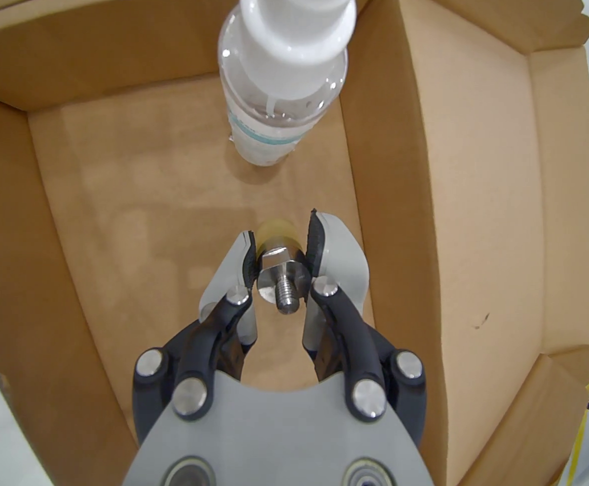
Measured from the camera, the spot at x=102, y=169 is 6 inches away.
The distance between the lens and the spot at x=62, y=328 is 5 inches.
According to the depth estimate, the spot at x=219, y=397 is 2 inches from the camera.
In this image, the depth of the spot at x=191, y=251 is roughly 6 inches.
